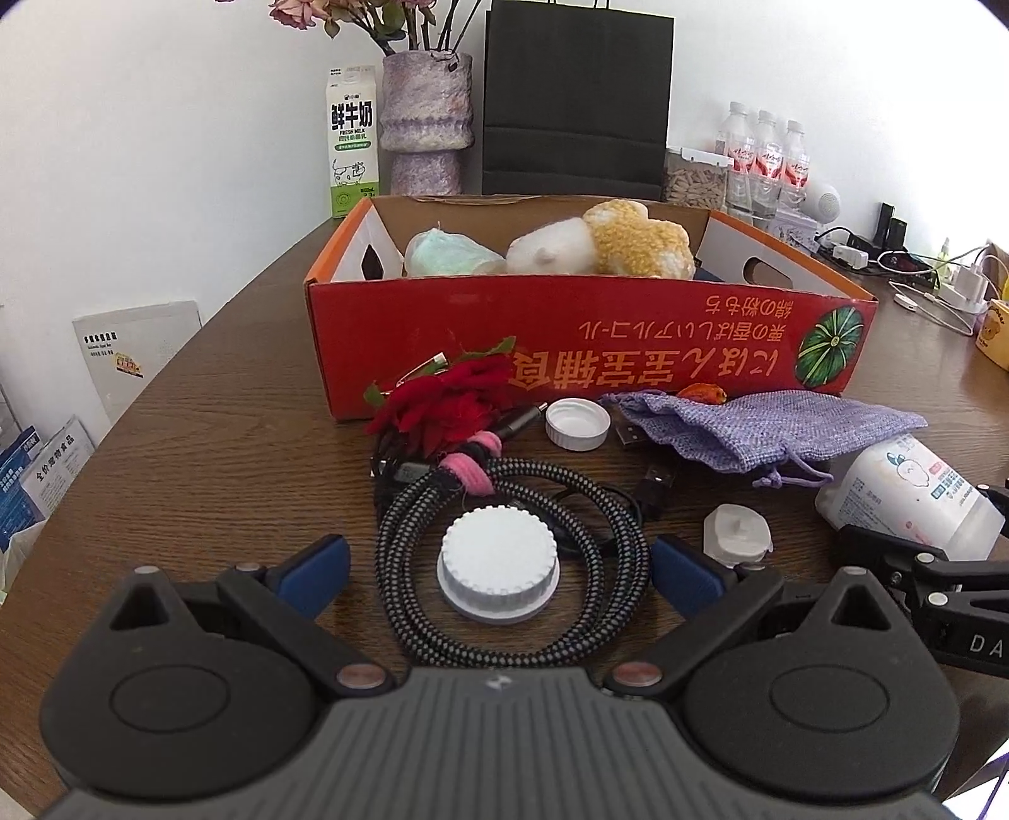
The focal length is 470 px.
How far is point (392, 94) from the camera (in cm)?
50.9
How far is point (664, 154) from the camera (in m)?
0.561
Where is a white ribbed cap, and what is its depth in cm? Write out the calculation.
Position in the image: (499, 571)
Opposite edges: (437, 565), (559, 565)
Size in pixels = 559 - 437 = 122 px
Real size: about 3.8 cm
Distance from the camera = focal length * real size / size in pixels = 470 * 3.8 / 122 = 14.6 cm
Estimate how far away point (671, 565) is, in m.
0.124
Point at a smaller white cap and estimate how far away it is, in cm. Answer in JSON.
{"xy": [737, 533], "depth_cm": 16.0}
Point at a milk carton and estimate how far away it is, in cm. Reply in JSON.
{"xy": [352, 101], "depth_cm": 52.0}
